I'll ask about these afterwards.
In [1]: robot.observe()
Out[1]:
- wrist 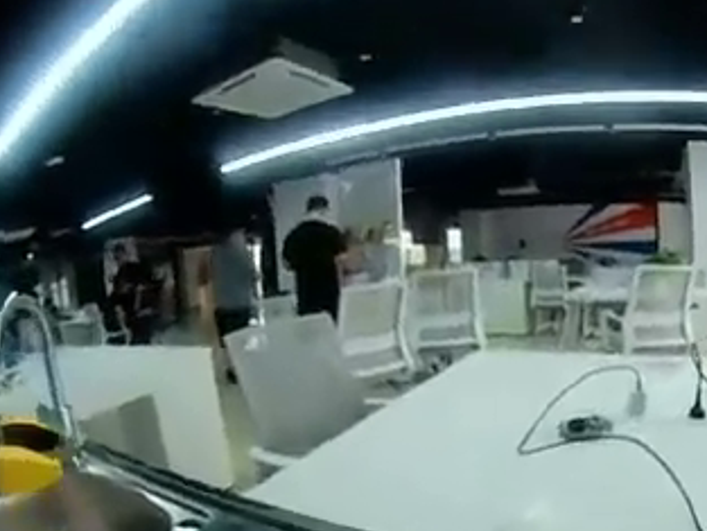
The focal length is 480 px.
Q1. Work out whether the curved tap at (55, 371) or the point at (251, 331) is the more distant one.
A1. Farther: the point at (251, 331)

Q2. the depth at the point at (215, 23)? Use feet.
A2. The point at (215, 23) sits about 9.7 feet away.

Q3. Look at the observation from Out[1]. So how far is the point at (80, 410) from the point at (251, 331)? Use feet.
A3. About 3.0 feet, straight-line.

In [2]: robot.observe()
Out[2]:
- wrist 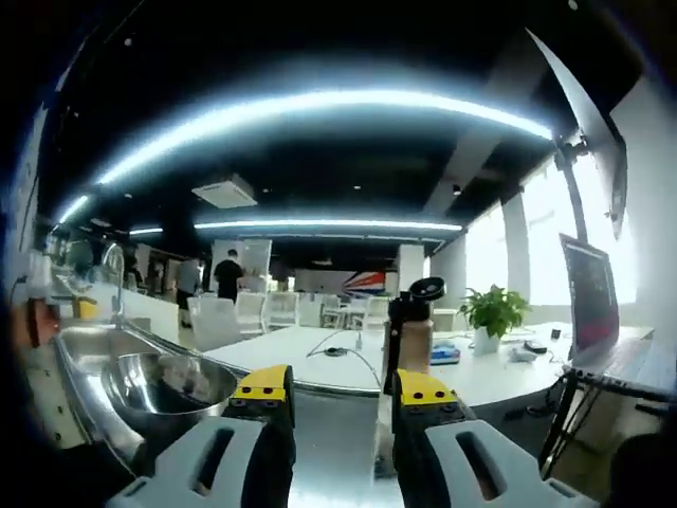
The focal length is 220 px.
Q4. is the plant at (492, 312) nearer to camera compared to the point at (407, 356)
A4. Nope

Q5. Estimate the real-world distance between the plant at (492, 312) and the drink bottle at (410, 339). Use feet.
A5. I'd say 2.6 feet.

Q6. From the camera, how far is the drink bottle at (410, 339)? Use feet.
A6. Around 1.0 feet.

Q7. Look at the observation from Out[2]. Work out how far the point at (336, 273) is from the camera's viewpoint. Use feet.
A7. Looks like 16.8 feet.

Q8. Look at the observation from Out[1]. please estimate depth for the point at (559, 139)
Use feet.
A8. The point at (559, 139) sits about 16.4 feet away.

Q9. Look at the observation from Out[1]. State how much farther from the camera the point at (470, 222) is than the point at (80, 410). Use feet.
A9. by 12.4 feet

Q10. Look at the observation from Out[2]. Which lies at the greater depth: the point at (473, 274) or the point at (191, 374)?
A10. Farther: the point at (473, 274)

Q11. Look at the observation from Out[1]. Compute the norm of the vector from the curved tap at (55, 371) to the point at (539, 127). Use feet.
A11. About 16.2 feet.

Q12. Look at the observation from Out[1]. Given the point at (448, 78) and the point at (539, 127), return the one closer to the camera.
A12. The point at (448, 78) is nearer the lens.

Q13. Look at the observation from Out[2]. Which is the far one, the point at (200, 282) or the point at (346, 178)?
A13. The point at (200, 282), it's more distant.

